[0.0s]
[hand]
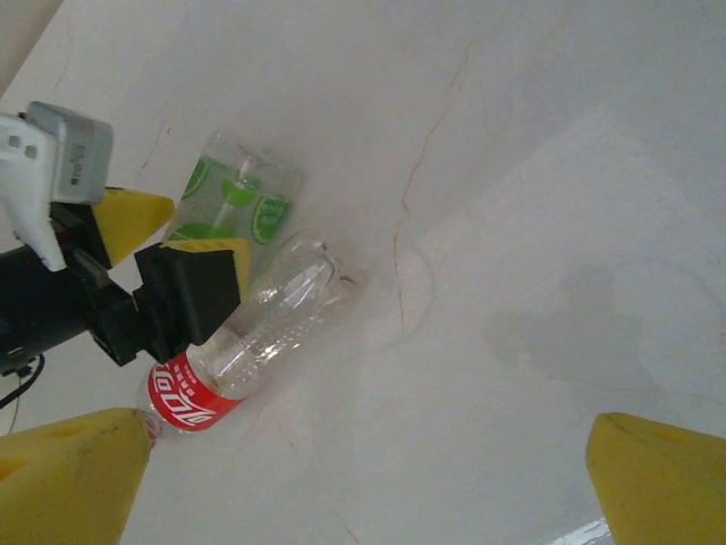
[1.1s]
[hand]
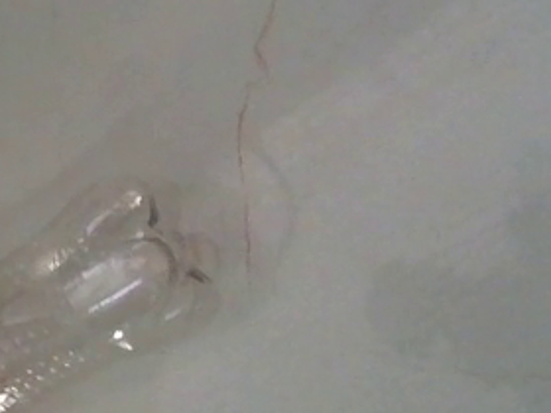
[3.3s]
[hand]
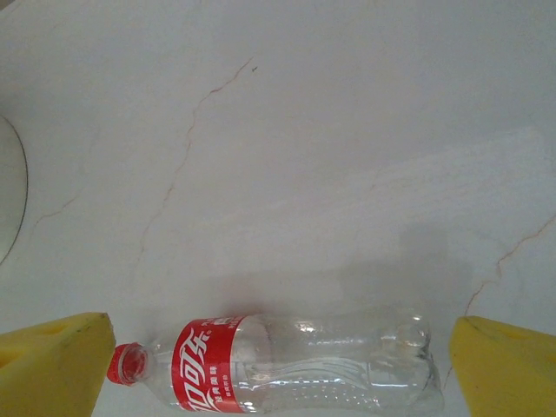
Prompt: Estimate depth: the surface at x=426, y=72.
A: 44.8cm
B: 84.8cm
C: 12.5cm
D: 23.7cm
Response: D

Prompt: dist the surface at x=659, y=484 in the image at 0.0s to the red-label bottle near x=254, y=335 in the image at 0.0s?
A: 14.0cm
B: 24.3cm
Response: B

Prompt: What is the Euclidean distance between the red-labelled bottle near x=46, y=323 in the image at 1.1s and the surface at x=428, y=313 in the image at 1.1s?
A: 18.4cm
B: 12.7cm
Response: B

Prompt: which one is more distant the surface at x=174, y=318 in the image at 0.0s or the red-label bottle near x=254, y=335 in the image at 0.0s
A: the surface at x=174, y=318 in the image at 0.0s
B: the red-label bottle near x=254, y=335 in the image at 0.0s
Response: B

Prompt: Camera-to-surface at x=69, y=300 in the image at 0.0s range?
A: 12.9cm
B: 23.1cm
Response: B

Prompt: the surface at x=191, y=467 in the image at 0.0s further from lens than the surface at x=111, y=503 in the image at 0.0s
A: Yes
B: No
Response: A

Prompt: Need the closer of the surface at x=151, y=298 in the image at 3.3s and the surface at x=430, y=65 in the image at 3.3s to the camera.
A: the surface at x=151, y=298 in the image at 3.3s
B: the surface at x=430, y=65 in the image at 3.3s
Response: B

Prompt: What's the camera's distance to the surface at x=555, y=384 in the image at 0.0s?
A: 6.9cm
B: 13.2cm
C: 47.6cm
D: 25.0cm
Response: D

